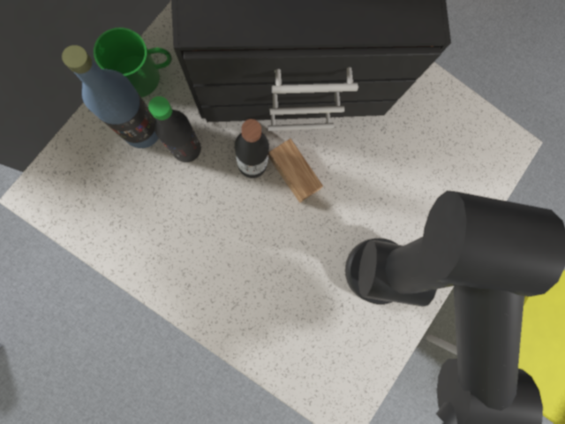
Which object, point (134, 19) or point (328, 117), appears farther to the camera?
point (134, 19)

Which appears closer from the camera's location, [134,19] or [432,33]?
[432,33]

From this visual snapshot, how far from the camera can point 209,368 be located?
160.6 centimetres

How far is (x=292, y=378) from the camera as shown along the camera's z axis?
77.9cm

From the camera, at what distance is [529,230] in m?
0.39

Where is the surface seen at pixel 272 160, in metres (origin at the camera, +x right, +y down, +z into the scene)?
(-0.020, -0.105, 0.803)

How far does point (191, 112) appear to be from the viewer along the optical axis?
82.2cm

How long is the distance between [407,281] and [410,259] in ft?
0.17

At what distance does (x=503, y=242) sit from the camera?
38.0cm

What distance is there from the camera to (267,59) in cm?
56.5

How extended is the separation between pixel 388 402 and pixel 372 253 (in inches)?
48.99

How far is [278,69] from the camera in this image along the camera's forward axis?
0.60 meters

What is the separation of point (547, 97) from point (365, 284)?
1755 mm

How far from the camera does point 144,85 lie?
77.8 centimetres

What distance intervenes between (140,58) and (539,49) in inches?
75.66

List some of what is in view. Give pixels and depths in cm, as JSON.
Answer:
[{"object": "bottle", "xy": [252, 149], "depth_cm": 64.4}, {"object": "block", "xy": [295, 170], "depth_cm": 78.3}, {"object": "mug", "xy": [128, 56], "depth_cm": 82.1}]

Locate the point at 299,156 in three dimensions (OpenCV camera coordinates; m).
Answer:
(0.035, -0.110, 0.787)

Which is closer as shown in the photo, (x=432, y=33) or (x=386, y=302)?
(x=432, y=33)
